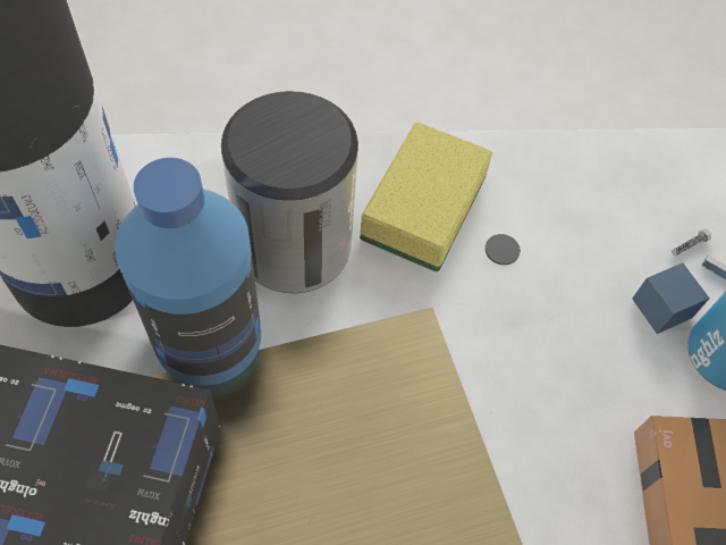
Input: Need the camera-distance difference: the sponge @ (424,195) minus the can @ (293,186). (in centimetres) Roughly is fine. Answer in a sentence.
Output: The sponge @ (424,195) sits 10cm further back.
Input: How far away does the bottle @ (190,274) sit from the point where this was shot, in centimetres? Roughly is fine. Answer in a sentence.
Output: It's about 38cm away.
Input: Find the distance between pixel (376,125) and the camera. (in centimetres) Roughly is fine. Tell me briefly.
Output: Roughly 157cm.
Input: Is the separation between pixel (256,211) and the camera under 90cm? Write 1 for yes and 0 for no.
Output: 1
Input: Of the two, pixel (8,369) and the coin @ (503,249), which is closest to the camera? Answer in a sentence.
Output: Pixel (8,369) is the nearer one.
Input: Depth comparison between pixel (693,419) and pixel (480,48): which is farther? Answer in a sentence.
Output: Pixel (480,48) is more distant.
